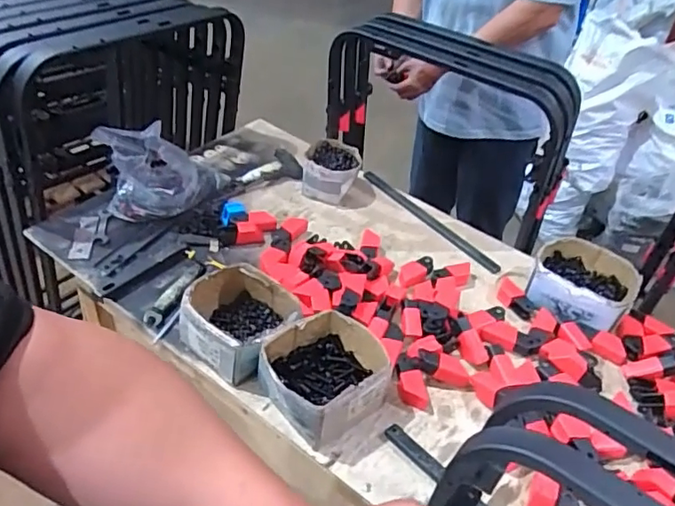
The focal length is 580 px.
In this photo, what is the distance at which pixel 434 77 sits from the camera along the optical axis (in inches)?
55.58

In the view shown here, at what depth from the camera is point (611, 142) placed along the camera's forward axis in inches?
95.64

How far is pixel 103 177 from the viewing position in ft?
8.162

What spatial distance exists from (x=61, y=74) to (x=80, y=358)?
2.217 meters

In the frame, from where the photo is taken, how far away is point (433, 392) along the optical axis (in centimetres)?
88.3

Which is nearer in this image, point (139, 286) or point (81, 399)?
point (81, 399)

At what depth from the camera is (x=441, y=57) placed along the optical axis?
3.811 feet

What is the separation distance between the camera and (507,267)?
44.76 inches

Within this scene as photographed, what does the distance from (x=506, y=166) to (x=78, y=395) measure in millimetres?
1483

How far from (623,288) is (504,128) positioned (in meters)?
0.615

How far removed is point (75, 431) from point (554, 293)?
0.848m

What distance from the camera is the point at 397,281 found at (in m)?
1.035

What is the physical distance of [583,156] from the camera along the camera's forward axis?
241.1 centimetres

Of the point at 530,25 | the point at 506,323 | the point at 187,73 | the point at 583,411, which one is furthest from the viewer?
the point at 187,73

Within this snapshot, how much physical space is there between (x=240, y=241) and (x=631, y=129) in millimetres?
2000

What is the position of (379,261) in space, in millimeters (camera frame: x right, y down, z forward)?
(77, 15, 1065)

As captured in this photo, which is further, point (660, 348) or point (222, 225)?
point (222, 225)

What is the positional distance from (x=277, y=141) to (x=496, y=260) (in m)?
0.626

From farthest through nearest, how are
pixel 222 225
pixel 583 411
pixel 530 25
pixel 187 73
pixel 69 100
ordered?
pixel 69 100
pixel 187 73
pixel 530 25
pixel 222 225
pixel 583 411

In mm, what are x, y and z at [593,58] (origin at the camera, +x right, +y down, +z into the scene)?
(1040, -791, 2360)

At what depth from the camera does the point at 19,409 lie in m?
0.336

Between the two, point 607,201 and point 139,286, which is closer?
point 139,286

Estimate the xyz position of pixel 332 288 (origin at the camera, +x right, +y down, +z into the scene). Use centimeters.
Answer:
(-0.8, 6.1, 101.0)
